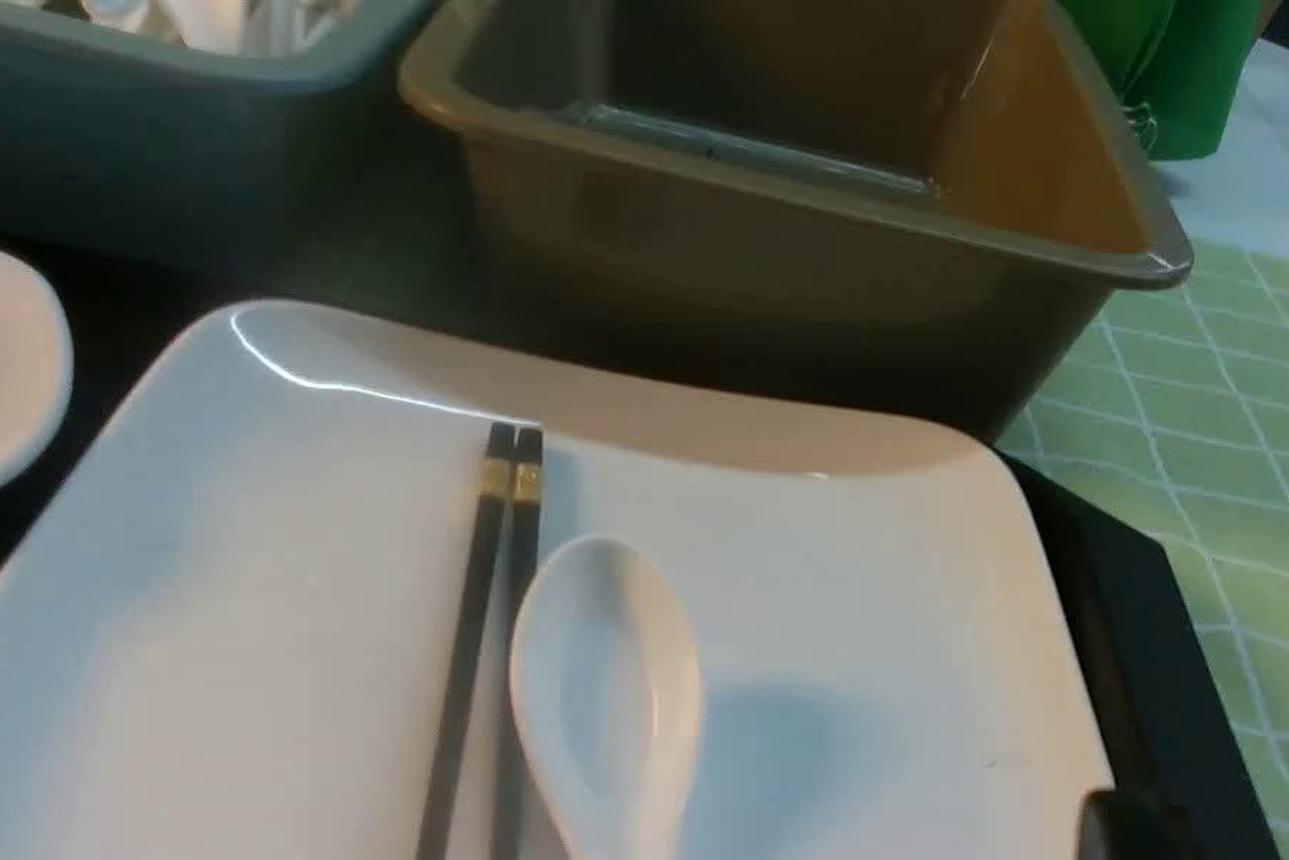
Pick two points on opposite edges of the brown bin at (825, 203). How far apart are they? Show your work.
Physical size ≈ 20.8 cm
Edge pixels: (480, 218), (1174, 218)
Apparent size = 1174 − 480 = 694 px
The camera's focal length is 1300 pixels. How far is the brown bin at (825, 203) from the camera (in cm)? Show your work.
Depth = focal length × physical size ÷ apparent size = 1300 × 20.8 ÷ 694 = 39.0 cm
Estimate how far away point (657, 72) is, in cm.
59.9
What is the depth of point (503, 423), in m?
0.373
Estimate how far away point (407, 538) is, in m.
0.337
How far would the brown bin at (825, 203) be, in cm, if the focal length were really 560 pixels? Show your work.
Depth = focal length × physical size ÷ apparent size = 560 × 20.8 ÷ 694 = 16.8 cm
